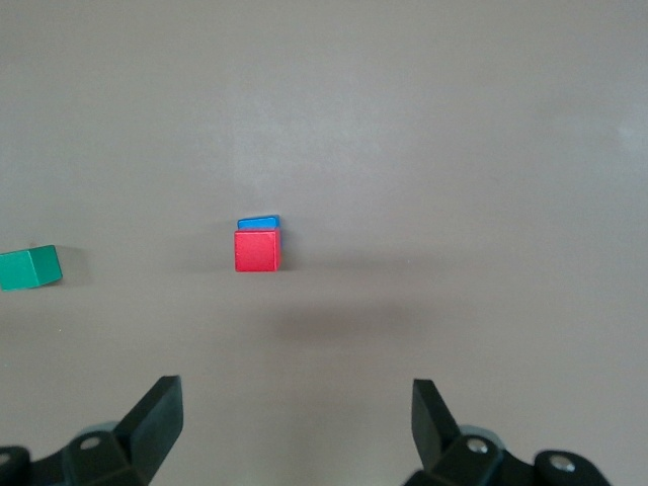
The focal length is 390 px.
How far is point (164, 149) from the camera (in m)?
0.54
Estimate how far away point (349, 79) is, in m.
0.53
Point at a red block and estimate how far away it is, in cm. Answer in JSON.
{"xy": [257, 247], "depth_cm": 45.7}
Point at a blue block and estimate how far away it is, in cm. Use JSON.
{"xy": [270, 222], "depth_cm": 50.8}
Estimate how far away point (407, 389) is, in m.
0.59
